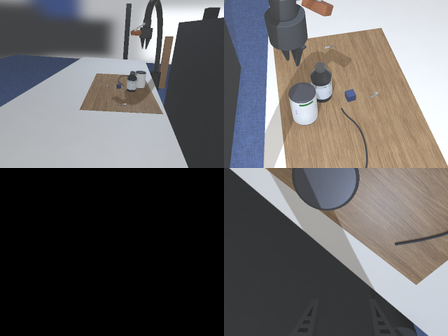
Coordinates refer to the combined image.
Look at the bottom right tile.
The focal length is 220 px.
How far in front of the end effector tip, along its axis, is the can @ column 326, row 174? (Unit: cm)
Approximately 14.9cm.
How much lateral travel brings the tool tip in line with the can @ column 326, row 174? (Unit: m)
Around 0.020m to the left.
